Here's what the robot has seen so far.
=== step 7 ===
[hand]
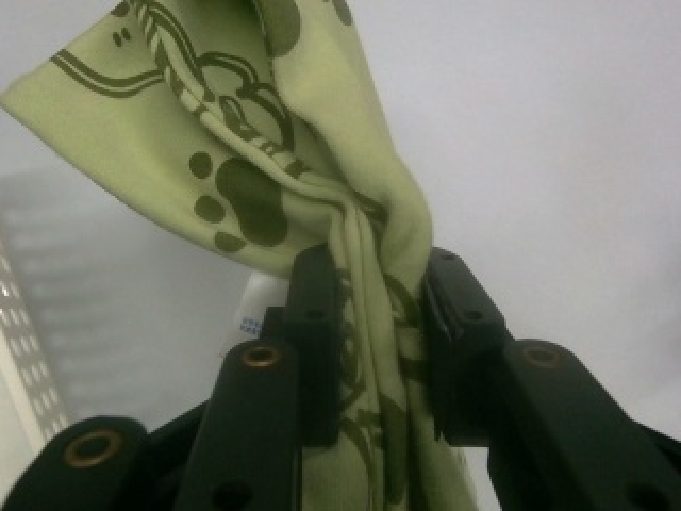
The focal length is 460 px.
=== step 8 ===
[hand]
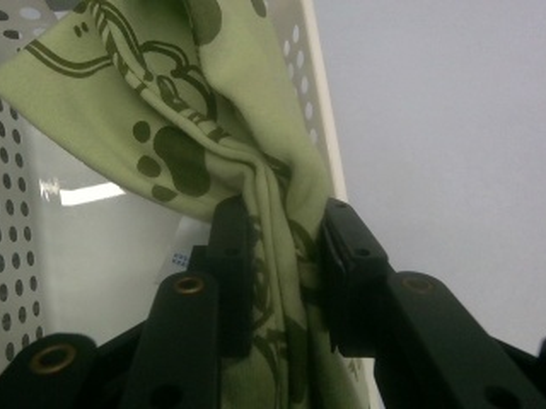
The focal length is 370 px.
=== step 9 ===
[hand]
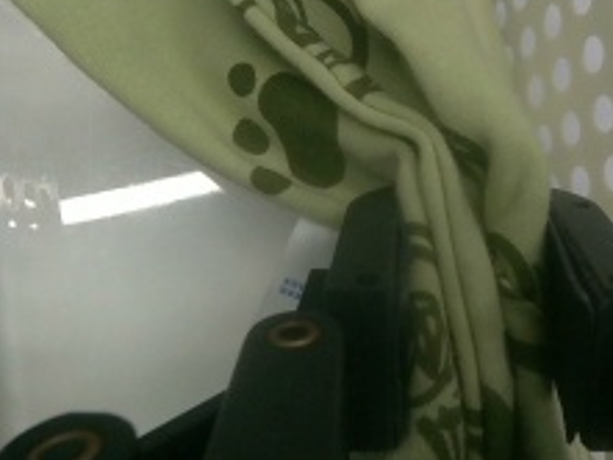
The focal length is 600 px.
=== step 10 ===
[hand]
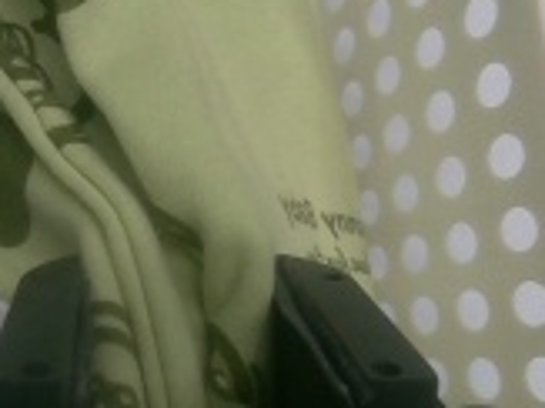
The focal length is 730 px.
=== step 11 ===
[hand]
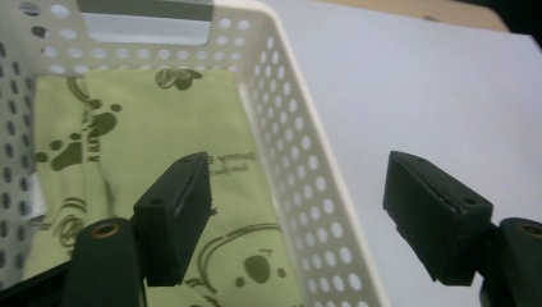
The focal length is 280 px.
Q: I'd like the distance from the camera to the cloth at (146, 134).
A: 19.9 cm.
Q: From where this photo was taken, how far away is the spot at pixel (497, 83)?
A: 44.6 cm.
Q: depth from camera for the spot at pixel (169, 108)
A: 21.1 cm.
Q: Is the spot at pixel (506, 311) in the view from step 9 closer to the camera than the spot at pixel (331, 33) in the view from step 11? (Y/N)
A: Y.
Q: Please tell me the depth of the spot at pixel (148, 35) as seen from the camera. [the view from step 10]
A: 9.5 cm.
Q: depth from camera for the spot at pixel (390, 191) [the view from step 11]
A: 9.8 cm.
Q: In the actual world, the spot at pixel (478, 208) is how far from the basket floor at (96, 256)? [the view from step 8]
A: 27.5 cm.
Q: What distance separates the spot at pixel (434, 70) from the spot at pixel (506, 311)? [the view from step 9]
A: 3.8 cm.
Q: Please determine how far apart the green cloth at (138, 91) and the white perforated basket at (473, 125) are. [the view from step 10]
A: 8.9 cm.
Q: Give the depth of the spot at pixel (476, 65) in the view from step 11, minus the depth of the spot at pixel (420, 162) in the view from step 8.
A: 16.4 cm.
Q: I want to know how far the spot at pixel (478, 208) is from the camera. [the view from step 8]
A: 29.0 cm.
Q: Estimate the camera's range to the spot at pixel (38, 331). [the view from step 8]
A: 20.7 cm.
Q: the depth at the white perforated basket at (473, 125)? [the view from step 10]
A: 16.1 cm.
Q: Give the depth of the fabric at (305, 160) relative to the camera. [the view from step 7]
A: 10.4 cm.
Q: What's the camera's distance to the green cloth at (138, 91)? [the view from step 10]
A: 9.3 cm.
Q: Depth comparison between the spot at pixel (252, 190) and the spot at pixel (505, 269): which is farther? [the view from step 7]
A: The spot at pixel (505, 269).
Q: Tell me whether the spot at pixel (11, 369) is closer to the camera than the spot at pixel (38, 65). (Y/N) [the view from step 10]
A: Y.
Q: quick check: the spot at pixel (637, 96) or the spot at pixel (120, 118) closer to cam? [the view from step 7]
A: The spot at pixel (120, 118).
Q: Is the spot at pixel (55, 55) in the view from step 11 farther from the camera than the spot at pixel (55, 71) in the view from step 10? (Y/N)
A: Y.
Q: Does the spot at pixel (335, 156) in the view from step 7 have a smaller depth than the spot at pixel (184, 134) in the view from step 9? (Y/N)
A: Y.
